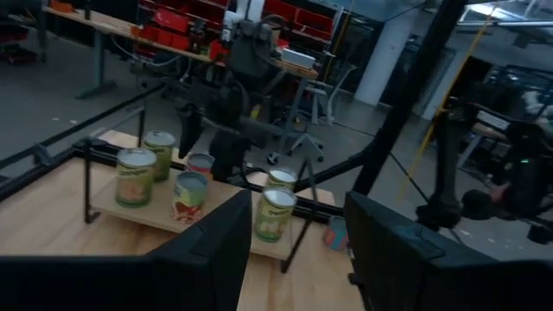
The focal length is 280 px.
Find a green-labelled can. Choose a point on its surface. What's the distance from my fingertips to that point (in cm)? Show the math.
Where the fingertips would meet: pixel (304, 207), depth: about 11.0 cm
Green-labelled can: pixel (282, 178), depth: about 62.9 cm
Forward = object depth - fingertip depth = 62.9 - 11.0 = 51.9 cm
Right of the fingertips: about 0.0 cm
Down from the fingertips: about 2.6 cm
Total distance = sqrt(forward^2 + right^2 + down^2) = sqrt(51.9^2 + 0.0^2 + 2.6^2) = 52.0 cm
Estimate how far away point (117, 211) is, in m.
0.532
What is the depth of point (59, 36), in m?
4.337
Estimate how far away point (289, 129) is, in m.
3.359
